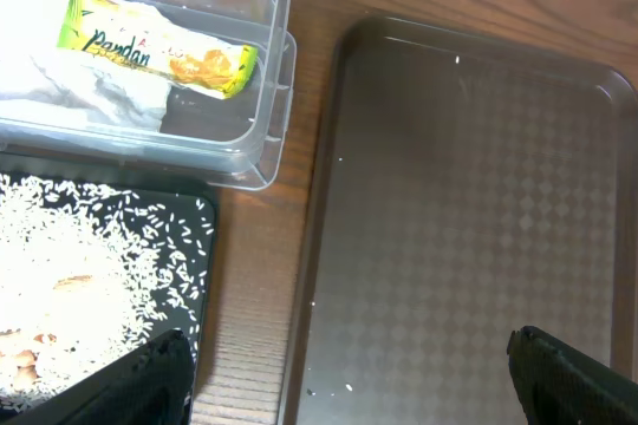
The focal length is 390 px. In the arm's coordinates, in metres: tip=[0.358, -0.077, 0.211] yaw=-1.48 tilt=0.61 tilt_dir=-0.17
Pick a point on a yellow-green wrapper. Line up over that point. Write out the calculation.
Yellow-green wrapper: at (121, 30)
Going straight down, the gripper lands at: (298, 291)
Gap right in the image ≈ -0.140 m
Gap up in the image ≈ 0.194 m
Image right, in the arm's axes = (cos(yaw), sin(yaw)) = (cos(-1.48), sin(-1.48)) = (0.091, -0.996)
Image up, in the arm's axes = (-sin(yaw), cos(yaw)) = (0.996, 0.091)
Move = gap right × image right + gap up × image up = -0.140 × (0.091, -0.996) + 0.194 × (0.996, 0.091) = (0.180, 0.157) m
Goal = tip + move = (0.358, -0.077) + (0.180, 0.157) = (0.538, 0.080) m
Length of the move = √(0.180² + 0.157²) = 0.239 m
Lined up before the move (within 0.02 m)? 0.239 ≥ 0.02, so no
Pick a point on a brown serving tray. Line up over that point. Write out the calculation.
Brown serving tray: at (475, 231)
Going straight down, the gripper lands at: (298, 291)
Gap right in the image ≈ 0.152 m
Gap up in the image ≈ 0.050 m
Image right, in the arm's axes = (cos(yaw), sin(yaw)) = (cos(-1.48), sin(-1.48)) = (0.091, -0.996)
Image up, in the arm's axes = (-sin(yaw), cos(yaw)) = (0.996, 0.091)
Move = gap right × image right + gap up × image up = 0.152 × (0.091, -0.996) + 0.050 × (0.996, 0.091) = (0.064, -0.147) m
Goal = tip + move = (0.358, -0.077) + (0.064, -0.147) = (0.422, -0.224) m
Length of the move = √(0.064² + (-0.147)²) = 0.160 m
Lined up before the move (within 0.02 m)? 0.160 ≥ 0.02, so no
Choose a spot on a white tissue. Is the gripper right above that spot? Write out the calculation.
White tissue: at (52, 86)
Going straight down, the gripper lands at: (298, 291)
Gap right in the image ≈ -0.179 m
Gap up in the image ≈ 0.143 m
Image right, in the arm's axes = (cos(yaw), sin(yaw)) = (cos(-1.48), sin(-1.48)) = (0.091, -0.996)
Image up, in the arm's axes = (-sin(yaw), cos(yaw)) = (0.996, 0.091)
Move = gap right × image right + gap up × image up = -0.179 × (0.091, -0.996) + 0.143 × (0.996, 0.091) = (0.126, 0.191) m
Goal = tip + move = (0.358, -0.077) + (0.126, 0.191) = (0.484, 0.114) m
Length of the move = √(0.126² + 0.191²) = 0.229 m
Lined up (within 0.02 m)? 0.229 ≥ 0.02, so no
